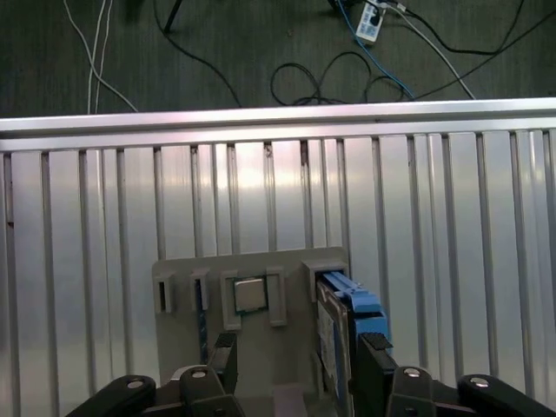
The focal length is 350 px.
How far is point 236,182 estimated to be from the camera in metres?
0.376

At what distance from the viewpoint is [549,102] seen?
1.277 ft

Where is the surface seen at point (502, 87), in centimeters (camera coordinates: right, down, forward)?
(84.3, -46.6, 126.8)

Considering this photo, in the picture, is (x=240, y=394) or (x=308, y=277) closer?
(x=308, y=277)

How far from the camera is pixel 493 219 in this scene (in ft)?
1.266

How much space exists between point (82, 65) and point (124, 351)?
3.956ft

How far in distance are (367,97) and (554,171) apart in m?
0.934

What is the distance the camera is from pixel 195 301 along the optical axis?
0.340 m

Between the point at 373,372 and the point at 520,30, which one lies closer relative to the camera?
the point at 373,372

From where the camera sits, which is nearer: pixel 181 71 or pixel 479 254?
pixel 479 254

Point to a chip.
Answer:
(250,296)

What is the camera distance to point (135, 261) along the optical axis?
14.52 inches

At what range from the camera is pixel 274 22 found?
123.7cm

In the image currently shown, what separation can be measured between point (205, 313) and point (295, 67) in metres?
1.089

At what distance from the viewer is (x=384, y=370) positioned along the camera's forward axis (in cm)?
11.3

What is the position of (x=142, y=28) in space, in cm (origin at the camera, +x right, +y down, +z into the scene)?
(-48.0, -66.0, 122.3)

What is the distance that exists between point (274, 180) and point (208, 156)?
0.250 ft

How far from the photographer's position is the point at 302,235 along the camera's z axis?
1.232 feet
